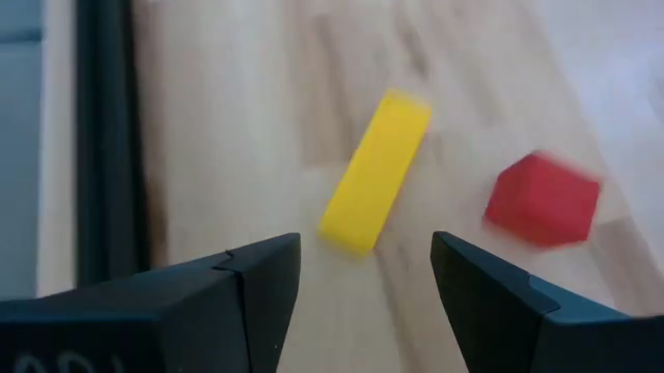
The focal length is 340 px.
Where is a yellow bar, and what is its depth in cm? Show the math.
Position in the image: (376, 170)
Edges: (351, 159), (401, 183)
Apparent span = √((401 − 351)² + (183 − 159)²) = 55 px
Actual span ≈ 2.4 cm
Distance = focal length × actual span ÷ apparent span = 340 × 2.4 ÷ 55 = 14.8 cm
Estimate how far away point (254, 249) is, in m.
0.089
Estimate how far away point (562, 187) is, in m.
0.135
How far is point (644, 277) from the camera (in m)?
0.154
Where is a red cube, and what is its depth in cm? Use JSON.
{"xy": [543, 199], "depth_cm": 13.3}
